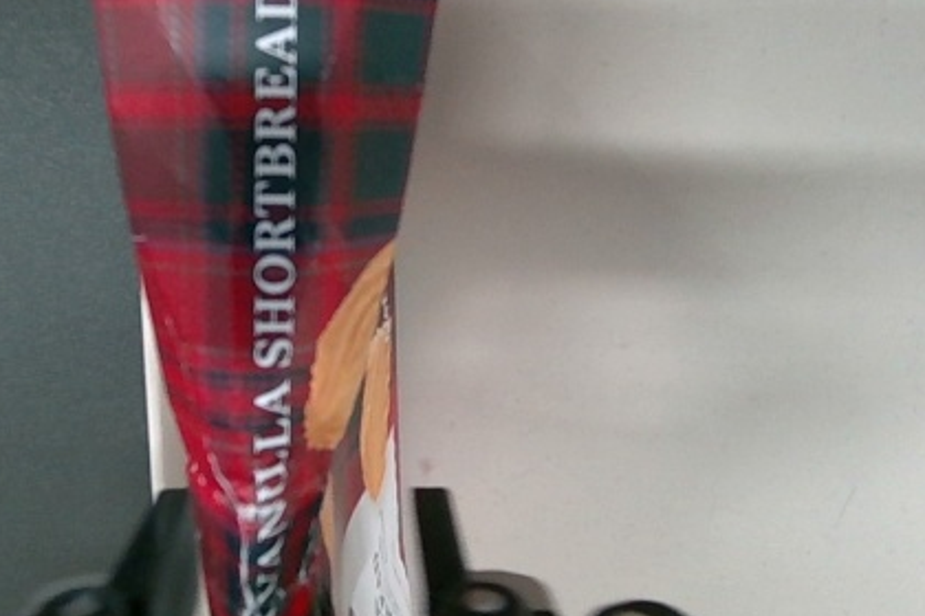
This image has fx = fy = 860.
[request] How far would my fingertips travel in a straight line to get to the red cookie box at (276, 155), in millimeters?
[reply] 98 millimeters
